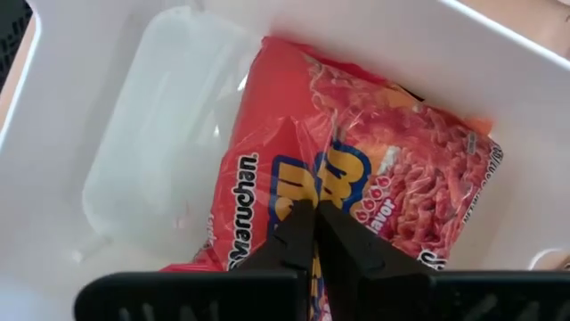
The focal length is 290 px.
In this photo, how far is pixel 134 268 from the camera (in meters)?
0.145

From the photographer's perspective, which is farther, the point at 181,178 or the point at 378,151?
the point at 181,178

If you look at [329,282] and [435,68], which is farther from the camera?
[435,68]

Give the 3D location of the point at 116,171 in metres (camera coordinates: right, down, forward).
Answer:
(-0.080, 0.004, 0.133)

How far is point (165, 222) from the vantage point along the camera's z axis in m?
0.140

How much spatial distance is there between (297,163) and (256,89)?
3.3 centimetres

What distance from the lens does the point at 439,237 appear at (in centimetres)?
10.8

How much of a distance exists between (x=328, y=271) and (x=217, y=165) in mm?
75

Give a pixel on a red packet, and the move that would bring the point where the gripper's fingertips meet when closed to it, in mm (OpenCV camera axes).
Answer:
(356, 179), offset (15, -13, -3)

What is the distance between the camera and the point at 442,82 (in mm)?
137

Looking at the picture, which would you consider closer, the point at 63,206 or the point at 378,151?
the point at 378,151

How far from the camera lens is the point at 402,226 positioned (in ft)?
0.355

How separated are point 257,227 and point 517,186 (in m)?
0.143

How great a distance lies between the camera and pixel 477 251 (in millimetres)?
159

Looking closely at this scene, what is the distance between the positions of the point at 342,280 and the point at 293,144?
4.8cm

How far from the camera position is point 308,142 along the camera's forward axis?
0.332ft

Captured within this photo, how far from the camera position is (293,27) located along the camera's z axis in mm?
125

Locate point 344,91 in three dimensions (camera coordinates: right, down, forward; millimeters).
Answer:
(22, -28, 111)
